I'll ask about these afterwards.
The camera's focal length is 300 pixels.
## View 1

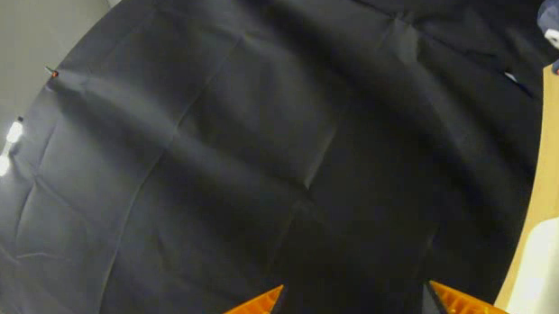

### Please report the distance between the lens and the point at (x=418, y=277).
Looks like 599 mm.

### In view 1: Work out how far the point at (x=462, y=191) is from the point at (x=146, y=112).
I get 872 mm.

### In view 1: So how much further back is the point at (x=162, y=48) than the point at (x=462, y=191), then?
The point at (x=162, y=48) is 102 mm farther back.

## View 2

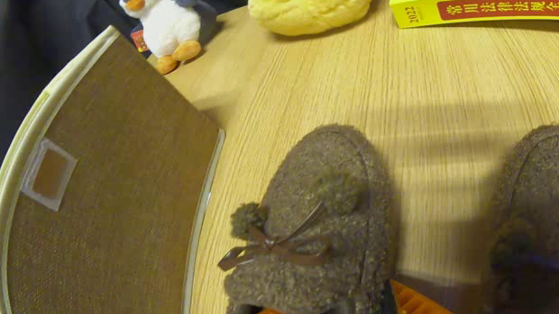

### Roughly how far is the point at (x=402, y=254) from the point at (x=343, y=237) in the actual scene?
I get 74 mm.

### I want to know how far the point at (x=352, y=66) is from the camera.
Looks like 285 mm.

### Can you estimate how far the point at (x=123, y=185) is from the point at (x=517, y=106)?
Looks like 308 mm.

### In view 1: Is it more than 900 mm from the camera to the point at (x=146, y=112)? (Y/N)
N.

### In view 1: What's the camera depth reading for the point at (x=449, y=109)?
That's 701 mm.

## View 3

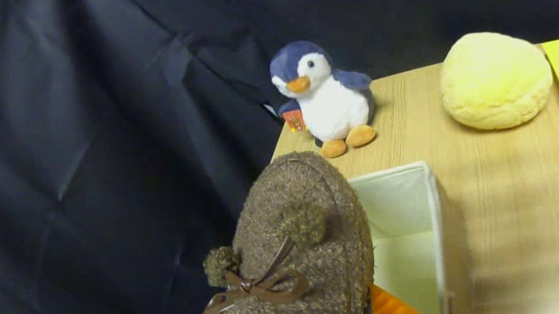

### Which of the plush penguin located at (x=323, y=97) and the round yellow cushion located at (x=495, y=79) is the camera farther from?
The more distant is the plush penguin.

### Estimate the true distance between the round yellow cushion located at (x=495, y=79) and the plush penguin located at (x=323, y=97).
Best guess: 270 mm.

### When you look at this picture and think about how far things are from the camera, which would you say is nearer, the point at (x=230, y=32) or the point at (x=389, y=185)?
The point at (x=389, y=185) is the nearer one.

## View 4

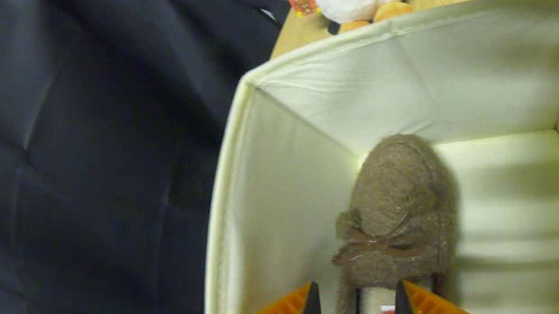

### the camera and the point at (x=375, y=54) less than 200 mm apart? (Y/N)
Y.

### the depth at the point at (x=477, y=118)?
177 mm or so.

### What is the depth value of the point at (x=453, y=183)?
Roughly 217 mm from the viewpoint.

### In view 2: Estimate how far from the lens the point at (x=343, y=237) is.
About 128 mm from the camera.

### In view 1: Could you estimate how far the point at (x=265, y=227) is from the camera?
Maybe 641 mm.

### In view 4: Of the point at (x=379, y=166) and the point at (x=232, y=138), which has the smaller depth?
The point at (x=232, y=138) is nearer.

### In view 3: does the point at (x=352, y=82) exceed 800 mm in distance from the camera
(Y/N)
N.

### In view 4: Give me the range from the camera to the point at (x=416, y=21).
It's 109 mm away.

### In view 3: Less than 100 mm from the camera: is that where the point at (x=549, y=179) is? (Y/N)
N.

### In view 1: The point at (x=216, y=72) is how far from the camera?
About 747 mm.

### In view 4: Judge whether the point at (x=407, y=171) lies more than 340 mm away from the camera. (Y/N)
N.

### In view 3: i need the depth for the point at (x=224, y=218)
The point at (x=224, y=218) sits about 908 mm away.

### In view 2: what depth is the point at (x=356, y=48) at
Somewhere near 298 mm.

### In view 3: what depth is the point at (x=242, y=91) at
The camera is 909 mm from the point at (x=242, y=91).

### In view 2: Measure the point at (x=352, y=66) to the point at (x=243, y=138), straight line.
Roughly 140 mm in a straight line.

